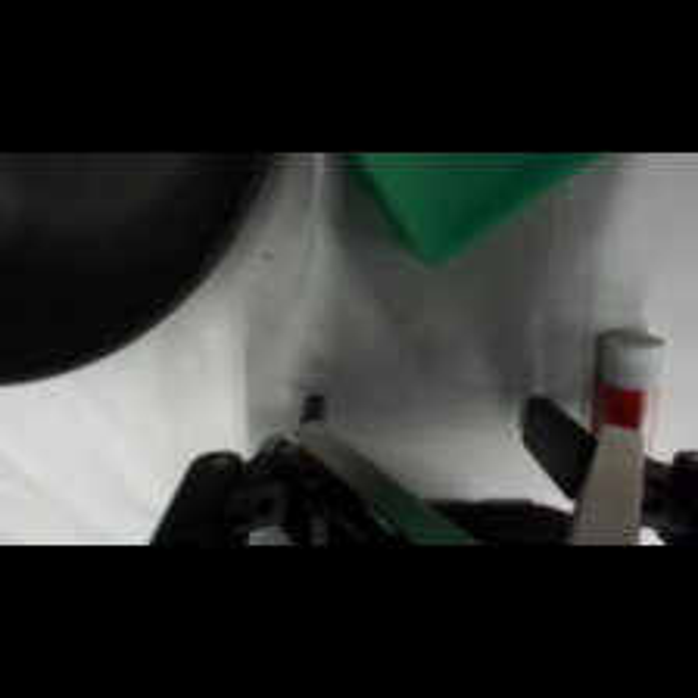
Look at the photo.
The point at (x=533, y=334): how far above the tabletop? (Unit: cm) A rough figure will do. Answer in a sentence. Its height is 0 centimeters.
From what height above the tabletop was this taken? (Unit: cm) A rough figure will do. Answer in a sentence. The camera is at 15 centimeters.
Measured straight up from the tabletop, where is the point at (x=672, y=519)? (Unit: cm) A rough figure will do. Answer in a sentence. Its height is 6 centimeters.
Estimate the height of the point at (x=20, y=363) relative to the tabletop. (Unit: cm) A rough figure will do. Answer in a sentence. It's 6 centimeters up.
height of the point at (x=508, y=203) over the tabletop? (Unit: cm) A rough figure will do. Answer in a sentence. Its height is 5 centimeters.
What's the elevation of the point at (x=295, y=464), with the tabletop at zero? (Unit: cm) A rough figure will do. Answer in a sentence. It's 6 centimeters up.
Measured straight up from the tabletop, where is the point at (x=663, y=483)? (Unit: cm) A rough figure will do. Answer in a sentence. It's 6 centimeters up.
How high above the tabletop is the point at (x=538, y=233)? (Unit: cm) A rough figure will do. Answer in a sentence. Its height is 0 centimeters.
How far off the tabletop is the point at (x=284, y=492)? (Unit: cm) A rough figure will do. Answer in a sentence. Its height is 6 centimeters.
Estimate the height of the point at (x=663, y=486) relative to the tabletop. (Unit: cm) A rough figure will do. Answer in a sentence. Its height is 6 centimeters.
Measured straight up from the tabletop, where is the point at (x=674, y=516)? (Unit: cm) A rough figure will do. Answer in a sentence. Its height is 6 centimeters.
